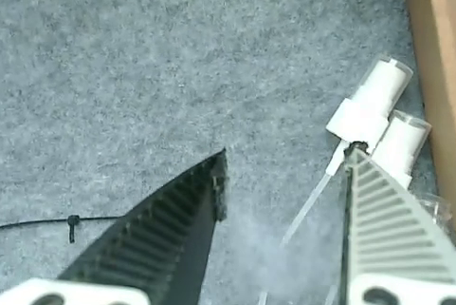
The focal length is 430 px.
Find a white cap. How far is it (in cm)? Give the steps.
Position in the image: (397, 150)
Edge pixels: (380, 141), (417, 155)
Apparent size = √((417 - 380)² + (155 - 141)²) = 40 px
True size ≈ 1.6 cm
Depth = focal length · true size / apparent size = 430 · 1.6 / 40 = 17.2 cm
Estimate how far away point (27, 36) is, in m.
0.23
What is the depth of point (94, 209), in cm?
22.5
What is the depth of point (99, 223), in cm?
22.5
